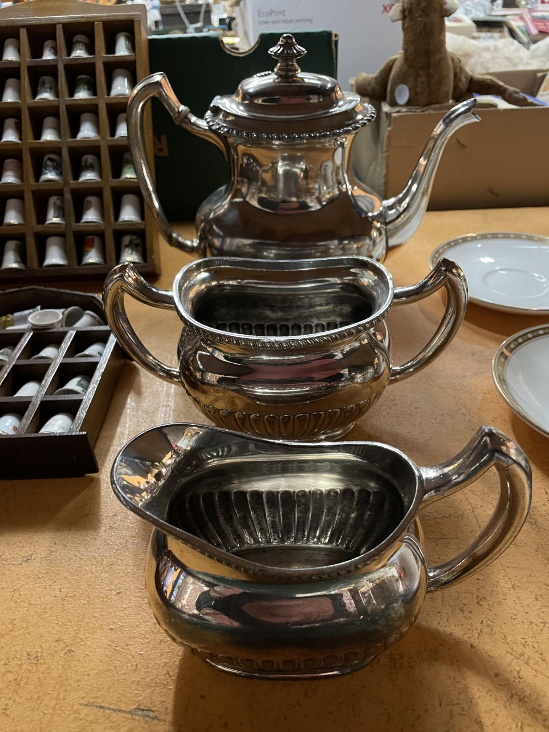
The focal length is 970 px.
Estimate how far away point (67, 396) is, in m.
0.69
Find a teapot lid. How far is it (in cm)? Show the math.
Position in the image: (288, 103)
Edges: (211, 105), (370, 105)
Size in the image = 370 - 211 = 159 px
Actual size ≈ 12.0 cm
Depth = focal length × actual size / size in the image = 970 × 12.0 / 159 = 73.2 cm
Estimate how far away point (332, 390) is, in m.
0.63
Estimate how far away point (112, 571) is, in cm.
61.7
